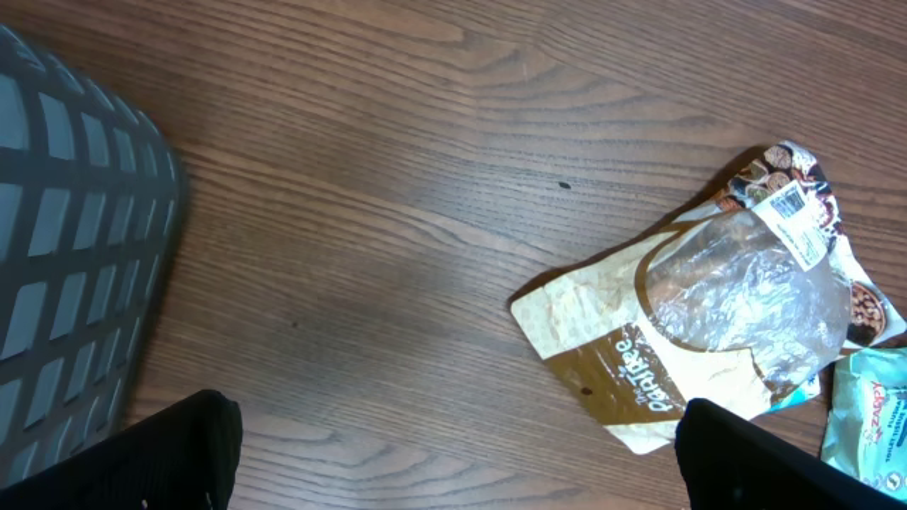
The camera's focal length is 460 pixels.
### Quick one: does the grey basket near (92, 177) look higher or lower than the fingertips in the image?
Higher.

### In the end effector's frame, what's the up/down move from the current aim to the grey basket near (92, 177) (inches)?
0.8 inches up.

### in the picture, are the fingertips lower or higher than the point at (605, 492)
Higher.

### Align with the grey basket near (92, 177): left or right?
Left.

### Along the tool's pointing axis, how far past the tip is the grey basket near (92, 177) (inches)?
4.2 inches.

